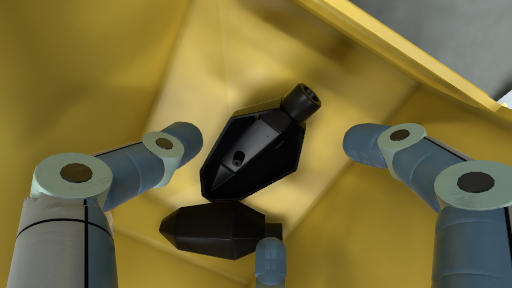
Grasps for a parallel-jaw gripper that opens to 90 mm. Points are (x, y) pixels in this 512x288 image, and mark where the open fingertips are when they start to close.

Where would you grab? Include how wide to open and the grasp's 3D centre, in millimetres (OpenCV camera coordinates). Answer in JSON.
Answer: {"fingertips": [[206, 119], [301, 169]], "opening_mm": 73, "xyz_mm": [0, 1, 174]}

